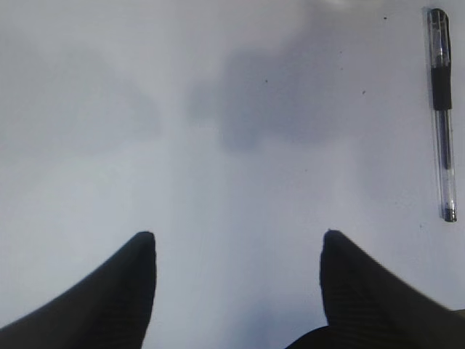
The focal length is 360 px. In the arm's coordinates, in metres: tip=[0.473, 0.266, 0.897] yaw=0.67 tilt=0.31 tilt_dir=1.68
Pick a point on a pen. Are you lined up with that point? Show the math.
Pen: pixel (438, 21)
Where the gripper would land: (206, 189)
Offset right in the picture ≈ 0.158 m
Offset up in the picture ≈ 0.116 m
Picture right, in the arm's axes = (cos(yaw), sin(yaw)) = (cos(0.67), sin(0.67)) = (0.784, 0.621)
Picture up, in the arm's axes = (-sin(yaw), cos(yaw)) = (-0.621, 0.784)
Move = offset right · picture right + offset up · picture up = 0.158 · (0.784, 0.621) + 0.116 · (-0.621, 0.784) = (0.052, 0.189) m
Target = tip + move = (0.473, 0.266) + (0.052, 0.189) = (0.525, 0.455) m
Length of the move = √(0.052² + 0.189²) = 0.196 m
Lined up (within 0.02 m)? 0.196 ≥ 0.02, so no
